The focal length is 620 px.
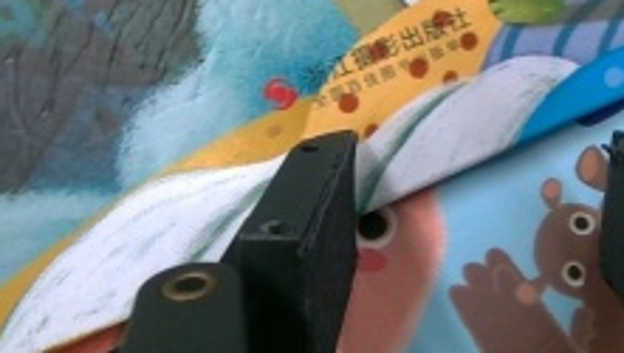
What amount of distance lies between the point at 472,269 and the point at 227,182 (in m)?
0.04

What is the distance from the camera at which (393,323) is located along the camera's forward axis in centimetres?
10.5

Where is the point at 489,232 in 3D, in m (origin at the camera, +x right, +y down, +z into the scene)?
(0.032, 0.010, 0.107)

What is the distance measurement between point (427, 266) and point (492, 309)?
0.043ft

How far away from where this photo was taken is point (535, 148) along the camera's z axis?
111 millimetres

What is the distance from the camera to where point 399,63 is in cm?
9.7

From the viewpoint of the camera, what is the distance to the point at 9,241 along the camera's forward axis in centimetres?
9.9

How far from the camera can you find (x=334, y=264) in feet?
0.27

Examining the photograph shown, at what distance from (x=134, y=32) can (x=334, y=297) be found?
0.05m

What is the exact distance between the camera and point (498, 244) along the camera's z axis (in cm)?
10.6

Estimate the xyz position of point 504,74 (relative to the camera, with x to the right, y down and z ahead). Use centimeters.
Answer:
(3.2, -1.7, 9.8)

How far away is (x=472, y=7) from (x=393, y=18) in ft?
0.04

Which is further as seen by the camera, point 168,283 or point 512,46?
point 512,46

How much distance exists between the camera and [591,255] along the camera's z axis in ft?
0.33

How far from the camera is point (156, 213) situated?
9.6cm

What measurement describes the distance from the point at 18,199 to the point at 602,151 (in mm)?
98

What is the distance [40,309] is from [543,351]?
0.250ft

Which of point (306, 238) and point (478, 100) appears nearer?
point (306, 238)

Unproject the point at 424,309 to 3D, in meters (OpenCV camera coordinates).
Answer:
(0.019, 0.023, 0.104)

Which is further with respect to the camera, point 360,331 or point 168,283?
point 360,331

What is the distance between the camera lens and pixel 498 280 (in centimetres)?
10.4
